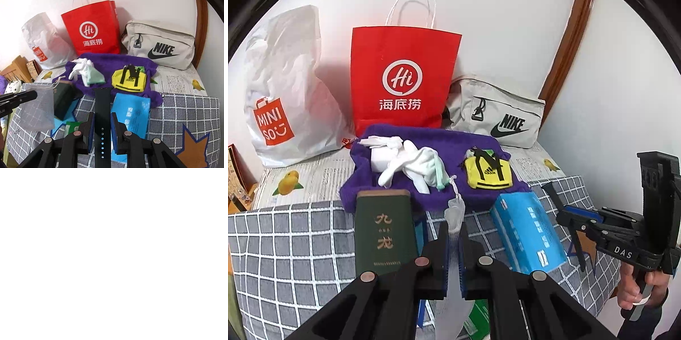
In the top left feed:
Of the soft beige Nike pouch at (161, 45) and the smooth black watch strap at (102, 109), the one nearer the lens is the smooth black watch strap.
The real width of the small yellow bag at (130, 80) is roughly 111 mm.
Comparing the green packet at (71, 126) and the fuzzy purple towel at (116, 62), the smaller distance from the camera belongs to the green packet.
